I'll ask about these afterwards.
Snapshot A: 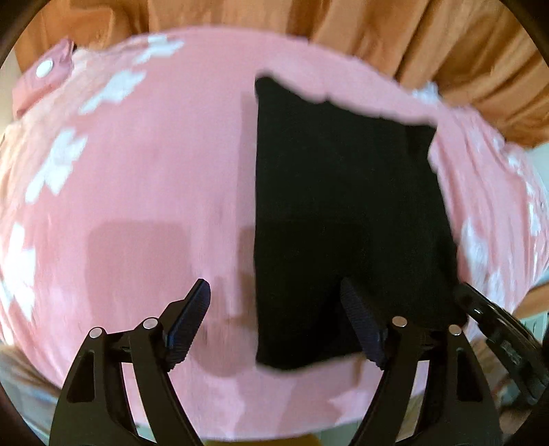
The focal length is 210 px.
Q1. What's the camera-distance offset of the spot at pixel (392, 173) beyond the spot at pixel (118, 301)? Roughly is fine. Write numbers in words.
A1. Two inches

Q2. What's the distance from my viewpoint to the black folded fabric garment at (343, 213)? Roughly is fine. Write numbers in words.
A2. Five inches

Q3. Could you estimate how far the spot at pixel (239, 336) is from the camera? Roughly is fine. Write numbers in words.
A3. Five inches

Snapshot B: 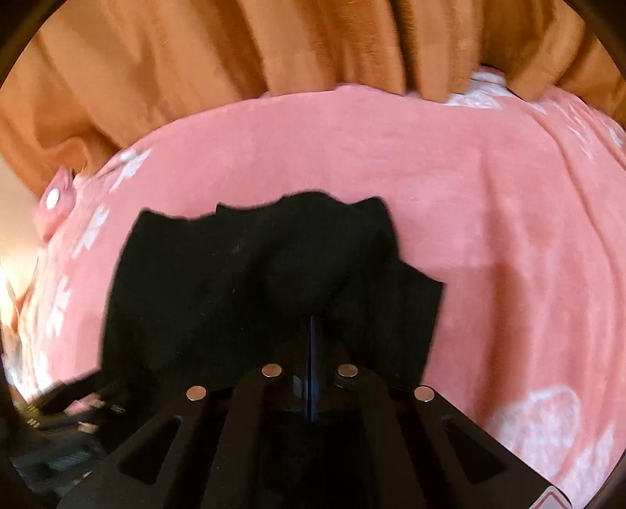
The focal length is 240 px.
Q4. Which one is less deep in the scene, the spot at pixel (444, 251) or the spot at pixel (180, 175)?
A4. The spot at pixel (444, 251)

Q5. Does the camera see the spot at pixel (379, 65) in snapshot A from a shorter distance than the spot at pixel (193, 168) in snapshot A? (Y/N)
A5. N

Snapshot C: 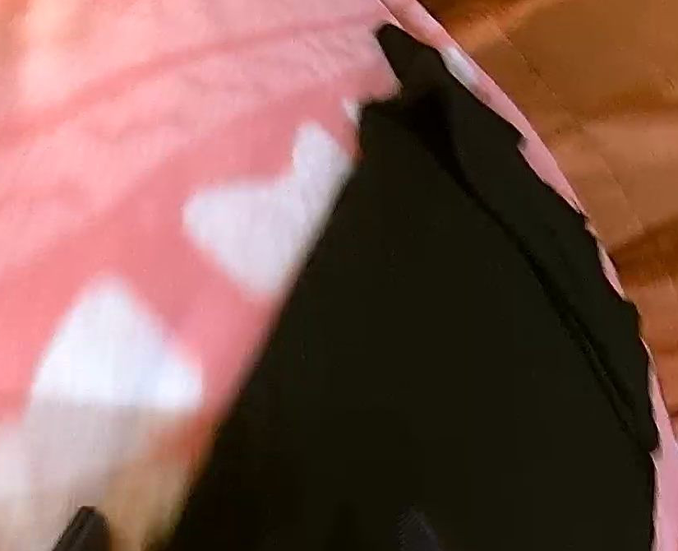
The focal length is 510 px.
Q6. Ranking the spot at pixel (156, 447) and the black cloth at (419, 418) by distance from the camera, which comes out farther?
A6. The black cloth at (419, 418)

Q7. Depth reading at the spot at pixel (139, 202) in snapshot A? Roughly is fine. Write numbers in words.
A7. Six inches

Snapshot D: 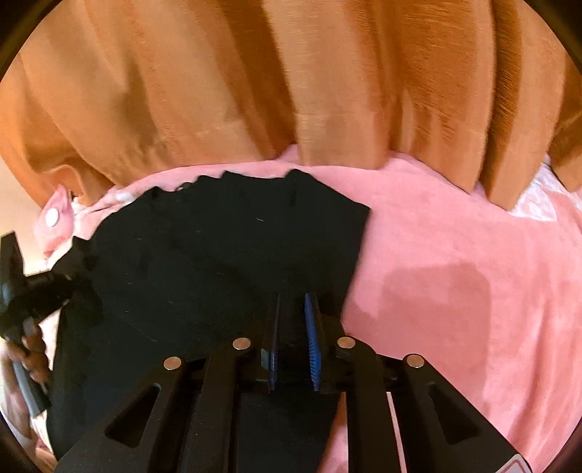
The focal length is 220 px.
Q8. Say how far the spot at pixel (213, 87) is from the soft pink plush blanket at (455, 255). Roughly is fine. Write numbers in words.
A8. Eleven inches

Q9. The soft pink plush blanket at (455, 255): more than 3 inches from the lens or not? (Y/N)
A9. Y

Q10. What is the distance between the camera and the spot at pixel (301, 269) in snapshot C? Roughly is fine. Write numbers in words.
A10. Eight inches

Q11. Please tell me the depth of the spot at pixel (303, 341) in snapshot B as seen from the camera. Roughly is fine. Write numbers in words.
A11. Four inches

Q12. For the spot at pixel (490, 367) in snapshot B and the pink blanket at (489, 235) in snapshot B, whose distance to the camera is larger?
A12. The pink blanket at (489, 235) in snapshot B

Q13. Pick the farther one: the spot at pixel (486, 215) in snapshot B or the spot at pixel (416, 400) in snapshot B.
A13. The spot at pixel (486, 215) in snapshot B

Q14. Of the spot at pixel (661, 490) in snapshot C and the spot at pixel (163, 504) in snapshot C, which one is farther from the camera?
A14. The spot at pixel (661, 490) in snapshot C

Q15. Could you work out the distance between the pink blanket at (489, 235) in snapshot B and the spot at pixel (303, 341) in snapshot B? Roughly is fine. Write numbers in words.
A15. Six inches

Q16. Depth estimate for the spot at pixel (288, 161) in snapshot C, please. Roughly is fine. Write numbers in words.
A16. Nine inches

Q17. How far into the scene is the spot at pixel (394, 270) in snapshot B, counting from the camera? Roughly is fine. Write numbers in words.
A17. Five inches

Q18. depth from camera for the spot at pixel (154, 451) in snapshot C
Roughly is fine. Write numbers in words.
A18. Five inches

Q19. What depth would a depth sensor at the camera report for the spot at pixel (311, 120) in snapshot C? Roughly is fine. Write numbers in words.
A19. Ten inches

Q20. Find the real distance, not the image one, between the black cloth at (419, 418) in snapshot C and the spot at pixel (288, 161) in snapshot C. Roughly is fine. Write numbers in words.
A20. Five inches

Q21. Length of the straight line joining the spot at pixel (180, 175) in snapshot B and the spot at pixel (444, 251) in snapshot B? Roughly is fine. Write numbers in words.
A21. Twelve inches

